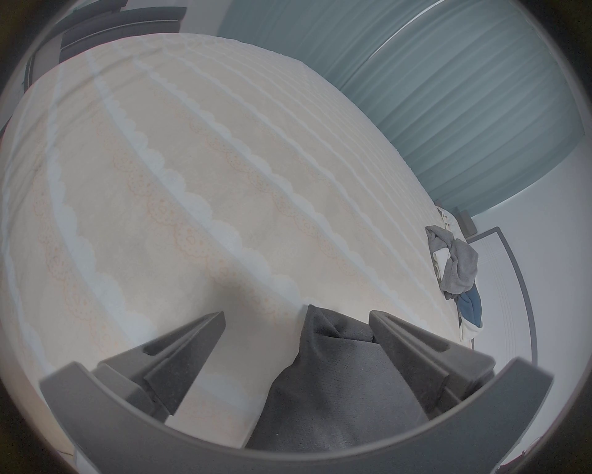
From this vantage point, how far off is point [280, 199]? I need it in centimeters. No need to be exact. 14 cm
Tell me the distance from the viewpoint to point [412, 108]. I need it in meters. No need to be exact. 0.83 m
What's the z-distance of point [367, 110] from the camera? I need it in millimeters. 1004 mm
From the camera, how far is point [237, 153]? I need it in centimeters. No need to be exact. 14 cm
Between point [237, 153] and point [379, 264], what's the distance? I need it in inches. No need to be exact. 8 in
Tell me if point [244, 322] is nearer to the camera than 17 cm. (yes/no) yes
